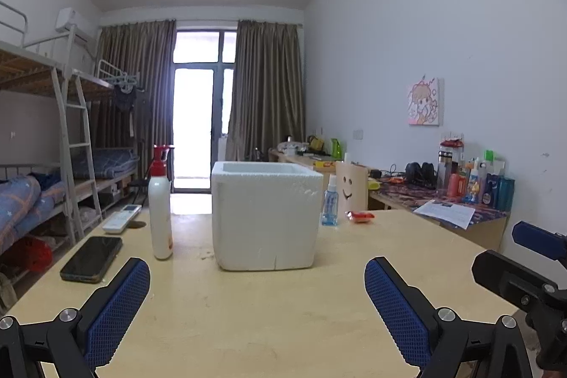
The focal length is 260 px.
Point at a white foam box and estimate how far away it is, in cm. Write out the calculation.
Pixel: (265, 206)
Opposite edges: (212, 216), (319, 216)
Apparent size = 319 − 212 = 107 px
Real size ≈ 16.9 cm
Distance from the camera = focal length × real size ÷ apparent size = 260 × 16.9 ÷ 107 = 41.1 cm
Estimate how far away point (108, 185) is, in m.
2.570
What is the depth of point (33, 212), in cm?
114.1
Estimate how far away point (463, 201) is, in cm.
92.4
